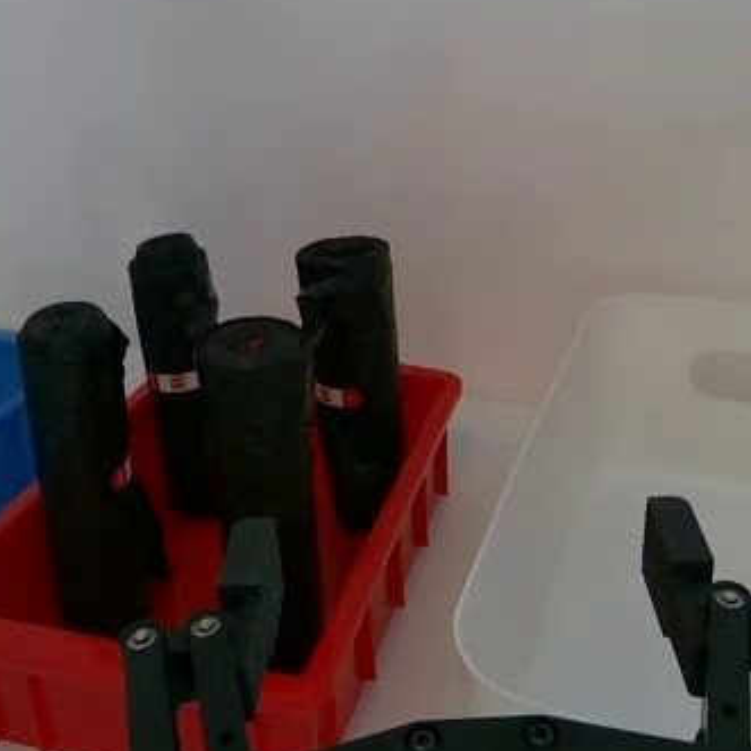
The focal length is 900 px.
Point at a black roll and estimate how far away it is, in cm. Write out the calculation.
Position in the image: (250, 359)
Edge pixels: (216, 498), (311, 491)
Size in the image = sqrt((311 - 216)^2 + (498 - 491)^2) = 95 px
Physical size: about 3.8 cm
Depth = focal length * physical size / size in the image = 900 * 3.8 / 95 = 36.0 cm
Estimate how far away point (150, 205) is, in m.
0.643
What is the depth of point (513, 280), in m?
0.584
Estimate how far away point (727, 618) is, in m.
0.142
